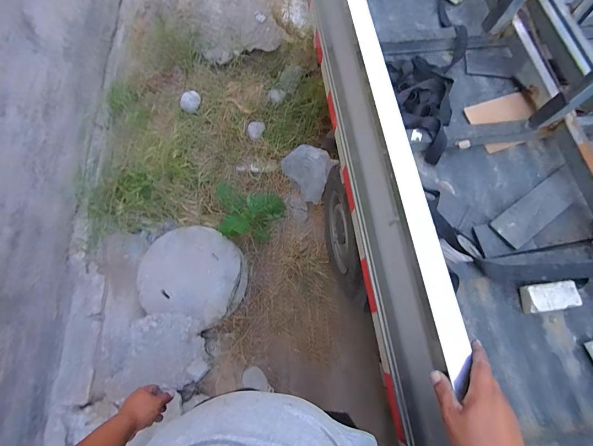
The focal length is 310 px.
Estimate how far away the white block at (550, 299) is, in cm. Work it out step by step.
Opposite edges: (520, 301), (579, 293)
Physical size ≈ 16.6 cm
Size in the image = √((579 - 520)² + (301 - 293)²) = 60 px
Depth = focal length · physical size / size in the image = 310 · 16.6 / 60 = 85.8 cm
